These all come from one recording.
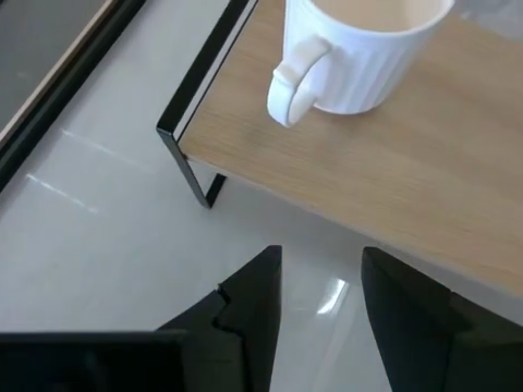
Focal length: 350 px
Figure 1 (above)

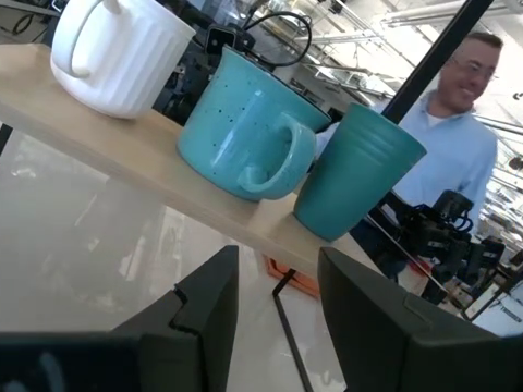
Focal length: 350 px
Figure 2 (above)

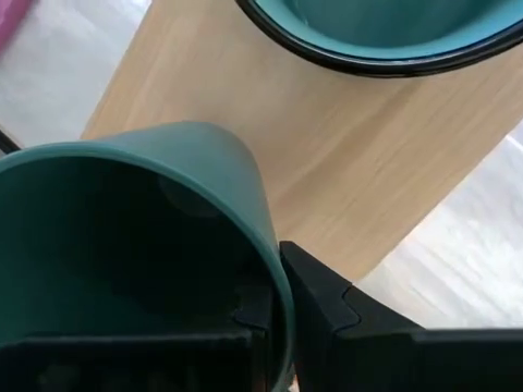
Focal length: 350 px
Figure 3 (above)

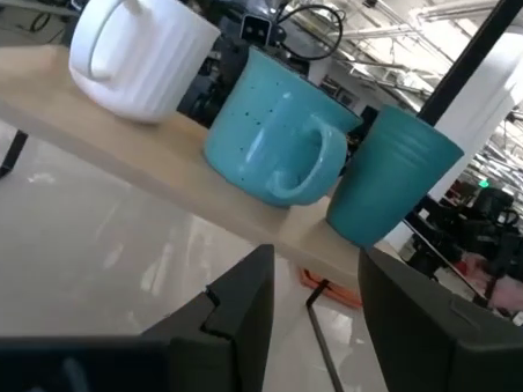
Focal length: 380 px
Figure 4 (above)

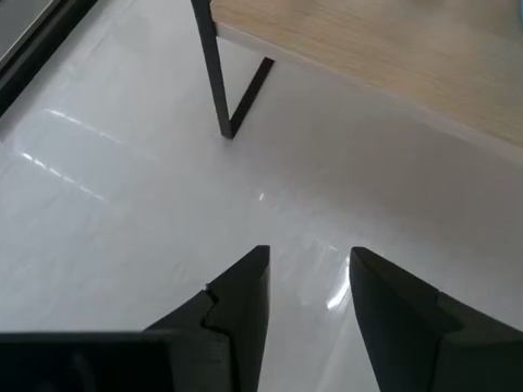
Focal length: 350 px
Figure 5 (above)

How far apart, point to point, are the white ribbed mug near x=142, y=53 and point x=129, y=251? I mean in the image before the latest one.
22.9 centimetres
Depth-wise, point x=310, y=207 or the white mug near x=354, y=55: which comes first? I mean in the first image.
the white mug near x=354, y=55
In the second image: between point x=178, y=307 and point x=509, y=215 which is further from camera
point x=509, y=215
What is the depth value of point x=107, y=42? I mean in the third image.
36.7 centimetres
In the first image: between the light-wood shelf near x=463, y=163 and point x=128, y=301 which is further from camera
point x=128, y=301
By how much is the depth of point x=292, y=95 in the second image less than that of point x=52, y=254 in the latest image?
4.1 centimetres
